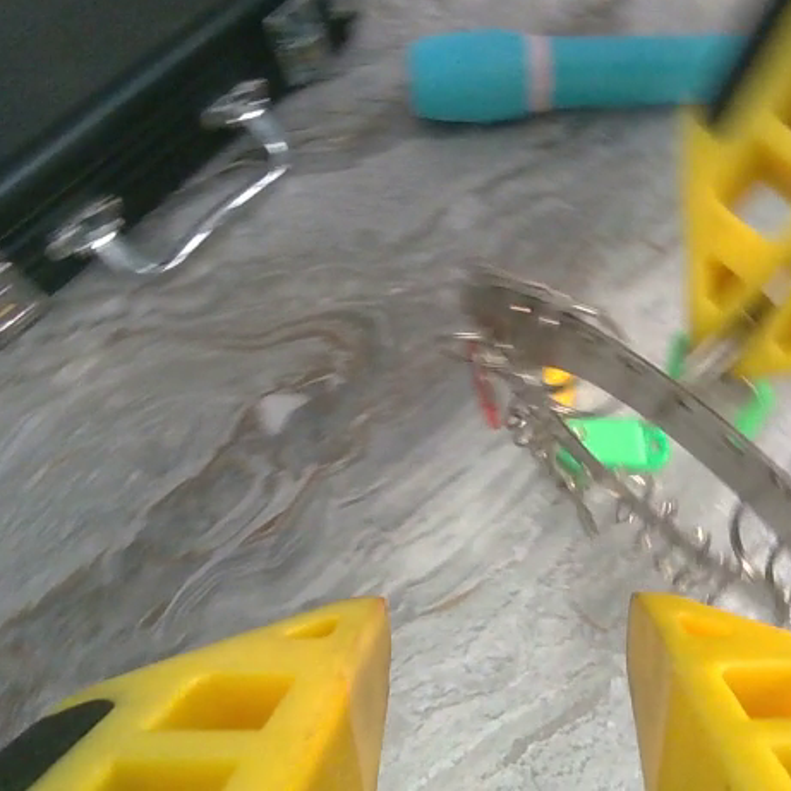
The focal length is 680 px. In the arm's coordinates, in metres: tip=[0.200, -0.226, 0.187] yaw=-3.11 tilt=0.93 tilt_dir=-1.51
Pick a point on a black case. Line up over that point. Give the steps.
Black case: pixel (81, 74)
Where the gripper would land: (525, 696)
Gap right in the picture ≈ -0.196 m
Gap up in the picture ≈ 0.249 m
Picture right, in the arm's axes = (cos(yaw), sin(yaw)) = (cos(-3.11), sin(-3.11)) = (-1.000, -0.032)
Picture up, in the arm's axes = (-sin(yaw), cos(yaw)) = (0.032, -1.000)
Move = gap right · picture right + gap up · picture up = -0.196 · (-1.000, -0.032) + 0.249 · (0.032, -1.000) = (0.204, -0.243) m
Goal = tip + move = (0.200, -0.226) + (0.204, -0.243) = (0.404, -0.469) m
Distance to move = √(0.204² + (-0.243)²) = 0.317 m
Already lined up (within 0.02 m)? 0.317 ≥ 0.02, so no
